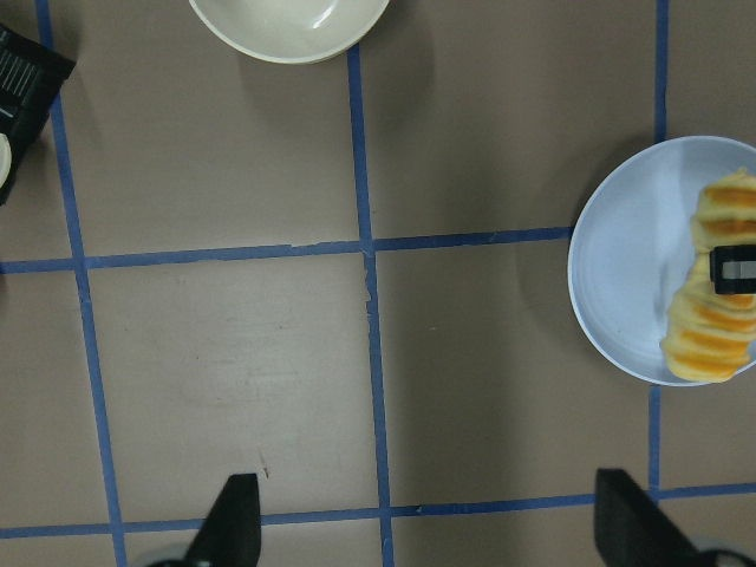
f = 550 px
how far left-right is the brown table covering relative to the hand
Tell me briefly. -> Laterally, the brown table covering lies away from the gripper tips by 0.138 m left.
Still short of the brown table covering after the jaws advance 0.6 m straight ahead? -> no
